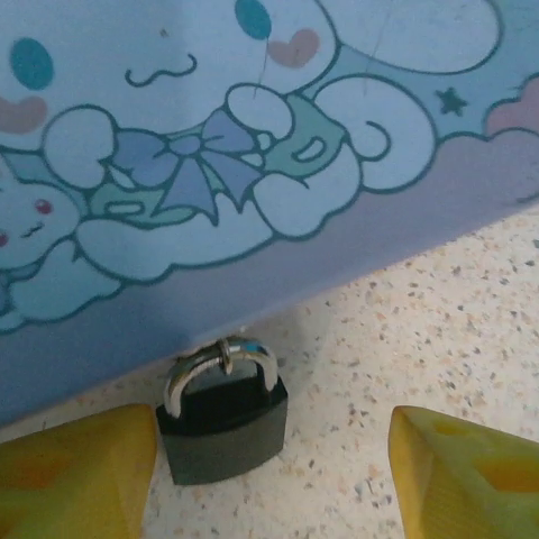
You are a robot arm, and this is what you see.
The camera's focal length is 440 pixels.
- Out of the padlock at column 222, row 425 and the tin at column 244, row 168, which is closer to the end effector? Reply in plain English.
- The padlock is nearer.
